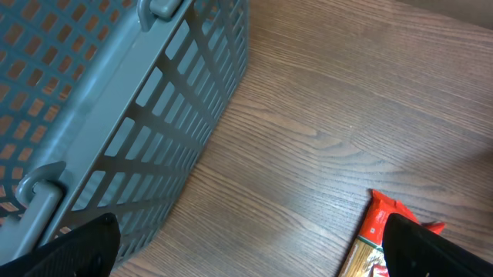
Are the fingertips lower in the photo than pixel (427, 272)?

No.

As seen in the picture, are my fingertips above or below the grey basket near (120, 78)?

Below.

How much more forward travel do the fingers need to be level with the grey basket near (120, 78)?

6.7cm.

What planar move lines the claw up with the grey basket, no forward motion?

6.9cm to the left and 4.2cm up.

